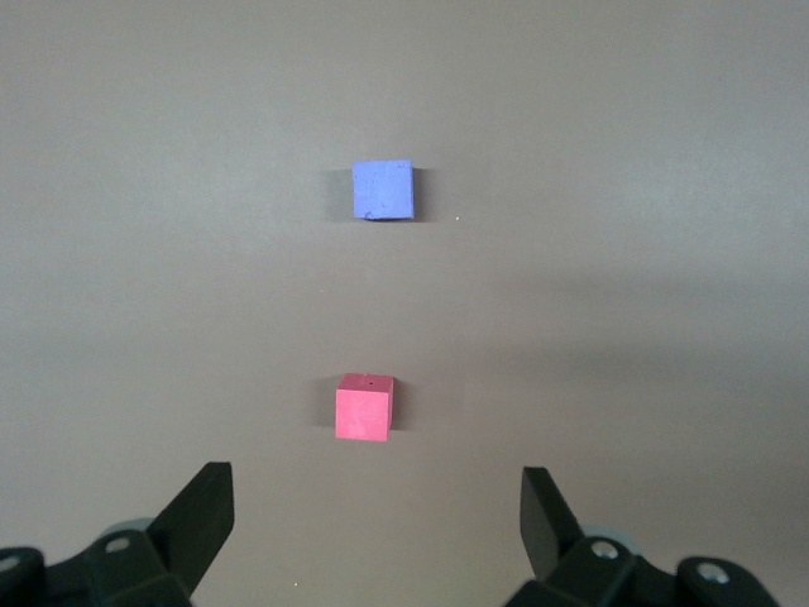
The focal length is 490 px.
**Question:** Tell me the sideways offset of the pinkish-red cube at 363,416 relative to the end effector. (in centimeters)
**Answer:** left by 4.2 centimeters

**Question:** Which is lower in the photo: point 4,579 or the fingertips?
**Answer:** point 4,579

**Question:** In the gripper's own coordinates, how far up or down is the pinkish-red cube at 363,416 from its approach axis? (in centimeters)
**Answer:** down by 9.5 centimeters

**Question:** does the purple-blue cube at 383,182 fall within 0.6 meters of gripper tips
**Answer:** yes

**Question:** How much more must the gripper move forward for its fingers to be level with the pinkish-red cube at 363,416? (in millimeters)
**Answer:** 387 millimeters

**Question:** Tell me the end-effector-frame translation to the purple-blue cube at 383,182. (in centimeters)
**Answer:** left by 1.6 centimeters, up by 16.3 centimeters and forward by 36.5 centimeters

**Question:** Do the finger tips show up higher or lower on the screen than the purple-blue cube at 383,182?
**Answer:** lower

